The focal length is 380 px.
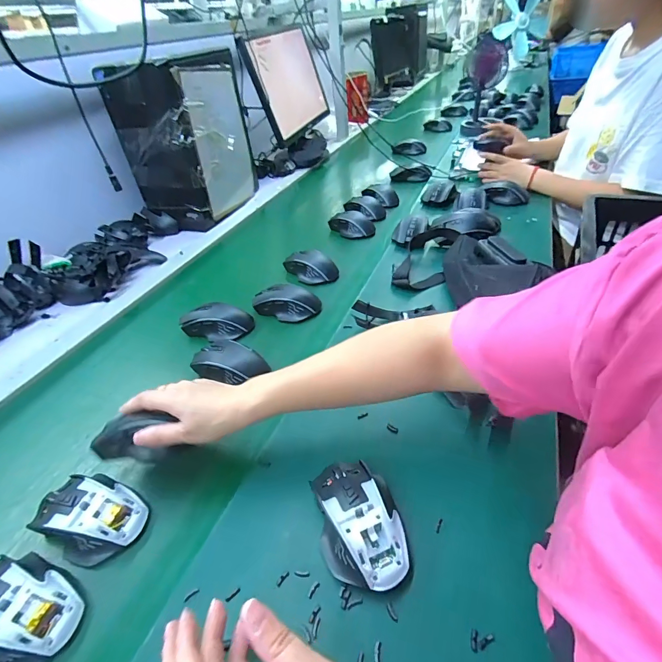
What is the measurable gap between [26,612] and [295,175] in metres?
1.14

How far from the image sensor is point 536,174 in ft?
2.88

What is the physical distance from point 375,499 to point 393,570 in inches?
2.16

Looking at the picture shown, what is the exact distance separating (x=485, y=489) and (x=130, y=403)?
37.1cm

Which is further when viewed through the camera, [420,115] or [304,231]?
[420,115]

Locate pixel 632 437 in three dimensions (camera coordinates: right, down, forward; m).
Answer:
(0.177, 0.062, 0.223)

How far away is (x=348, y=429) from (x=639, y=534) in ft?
0.92

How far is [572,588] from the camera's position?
212mm

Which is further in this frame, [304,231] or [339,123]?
[339,123]

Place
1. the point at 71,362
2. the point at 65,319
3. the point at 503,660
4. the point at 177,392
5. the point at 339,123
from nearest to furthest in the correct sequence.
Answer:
the point at 503,660 → the point at 177,392 → the point at 71,362 → the point at 65,319 → the point at 339,123

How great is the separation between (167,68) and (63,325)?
21.01 inches

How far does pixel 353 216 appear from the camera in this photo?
0.83 meters

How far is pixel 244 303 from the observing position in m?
0.74

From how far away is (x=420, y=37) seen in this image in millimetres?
2252

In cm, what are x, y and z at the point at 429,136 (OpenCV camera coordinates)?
(36.9, -72.5, 142.3)

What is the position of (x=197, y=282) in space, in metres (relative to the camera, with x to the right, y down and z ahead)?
(-0.263, -0.096, 0.749)

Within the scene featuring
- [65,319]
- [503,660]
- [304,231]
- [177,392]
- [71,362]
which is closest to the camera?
[503,660]

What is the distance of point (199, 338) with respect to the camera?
0.62 m

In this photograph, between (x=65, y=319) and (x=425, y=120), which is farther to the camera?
(x=425, y=120)

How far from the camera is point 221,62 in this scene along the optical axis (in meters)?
0.91

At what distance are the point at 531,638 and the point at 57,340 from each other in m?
0.73

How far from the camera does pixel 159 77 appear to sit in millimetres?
743

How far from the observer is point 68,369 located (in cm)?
58.6
